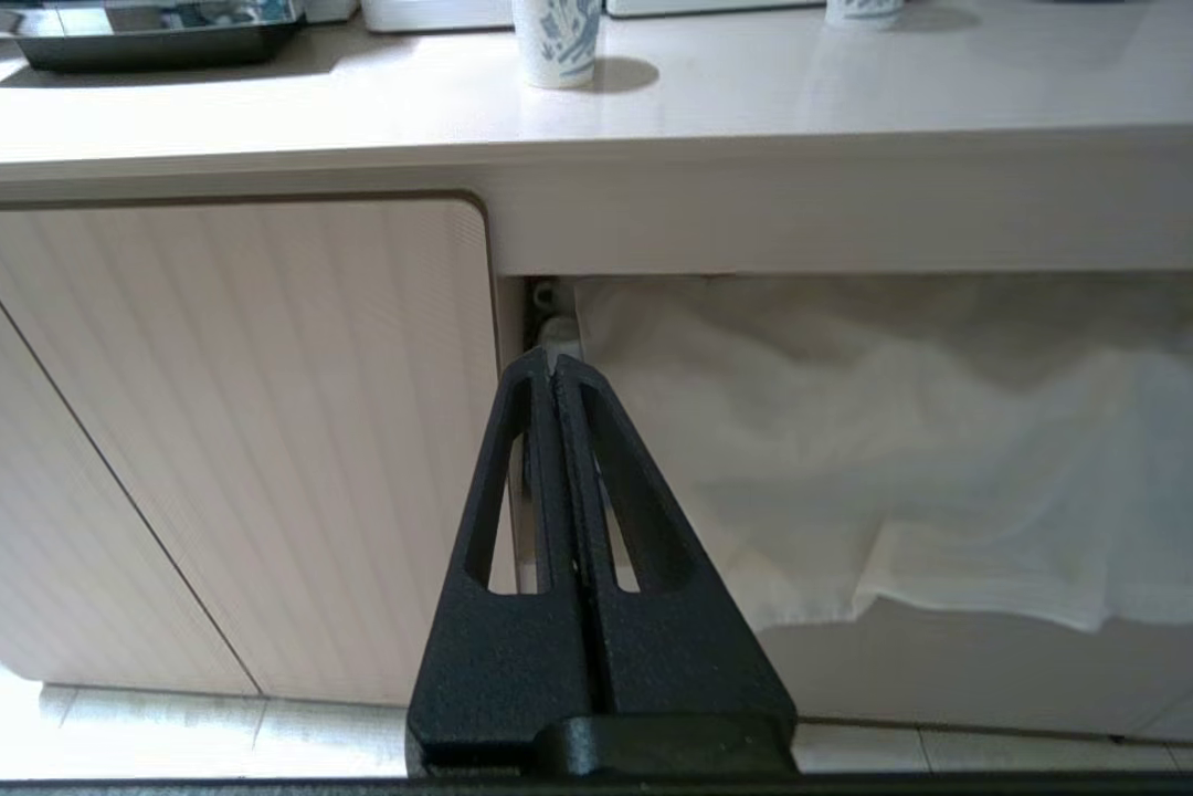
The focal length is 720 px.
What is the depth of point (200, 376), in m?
0.63
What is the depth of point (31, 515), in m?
0.81
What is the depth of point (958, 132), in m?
0.43
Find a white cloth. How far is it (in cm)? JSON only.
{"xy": [917, 432], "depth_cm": 73.3}
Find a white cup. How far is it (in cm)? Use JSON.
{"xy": [563, 34], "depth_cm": 49.3}
